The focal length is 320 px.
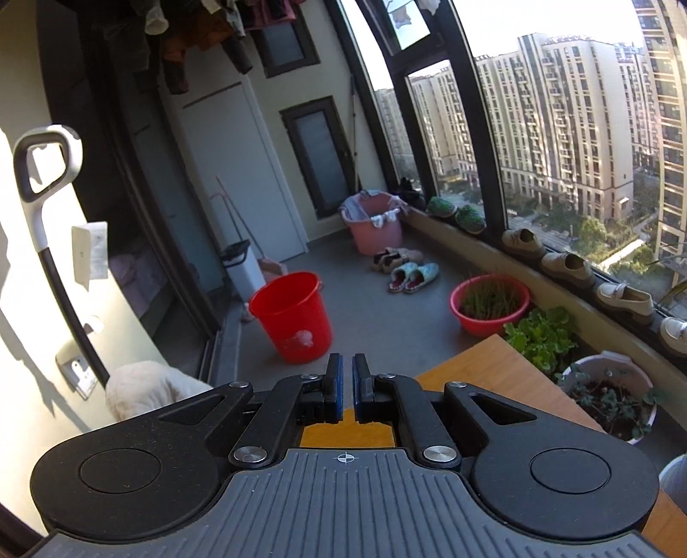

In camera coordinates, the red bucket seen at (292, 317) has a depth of 1.29 meters.
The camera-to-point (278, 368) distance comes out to 1.45 meters.
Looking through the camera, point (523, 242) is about 1.15 meters away.
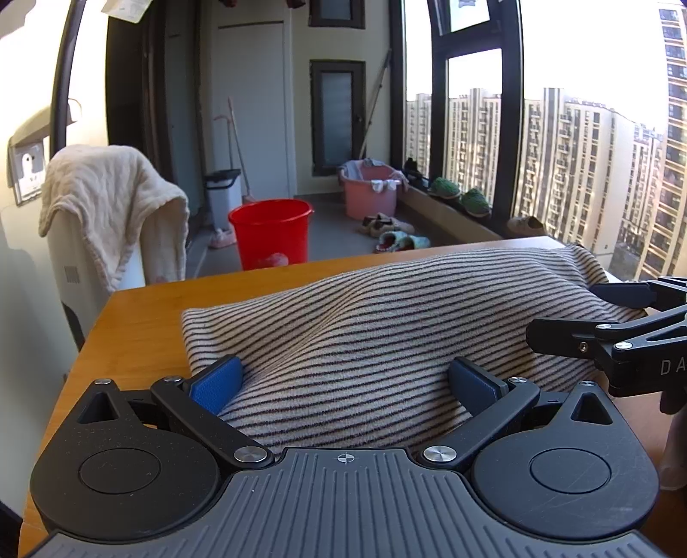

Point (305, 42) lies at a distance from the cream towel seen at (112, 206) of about 2.36 meters.
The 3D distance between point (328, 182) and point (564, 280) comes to 2.47 meters.
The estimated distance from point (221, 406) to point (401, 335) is 0.08 meters.
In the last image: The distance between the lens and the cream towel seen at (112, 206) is 0.28 meters.
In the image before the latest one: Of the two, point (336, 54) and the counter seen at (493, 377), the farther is point (336, 54).
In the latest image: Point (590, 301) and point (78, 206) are 0.44 meters apart.
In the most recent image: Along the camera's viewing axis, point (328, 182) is 2.50 meters out.
